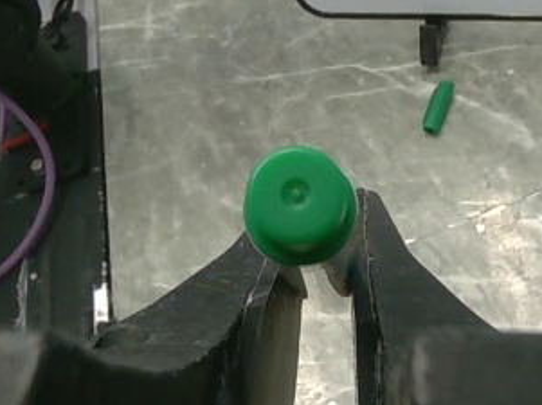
How far is the point at (532, 315) from where the picture was taken?
a: 678 mm
b: 408 mm
b

depth from camera for the point at (58, 278)
a: 545 mm
b: 1076 mm
a

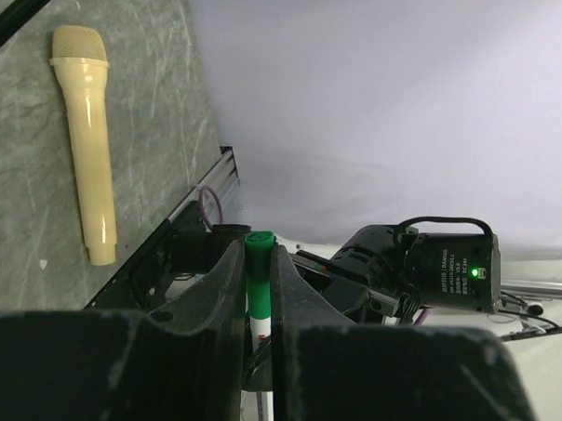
How far is the point at (100, 249) from where the picture was taken?
a: 78 mm
b: 36 mm
c: 378 mm
d: 172 mm
c

depth from camera for the point at (237, 246)
a: 250 mm
b: 131 mm
b

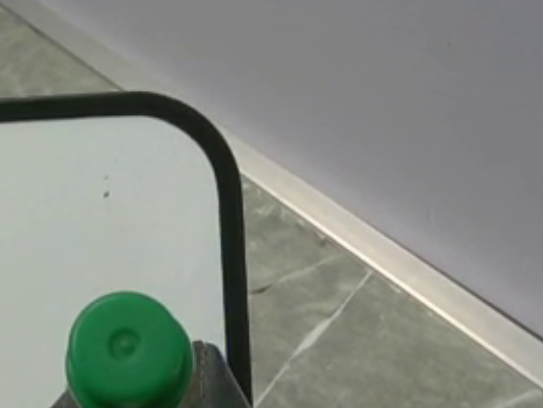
How far is the point at (9, 126) from where the picture was taken?
a: 186 mm
b: 98 mm
a

depth from camera for the point at (341, 240)
a: 413 mm
b: 903 mm
c: 279 mm
d: 611 mm
a

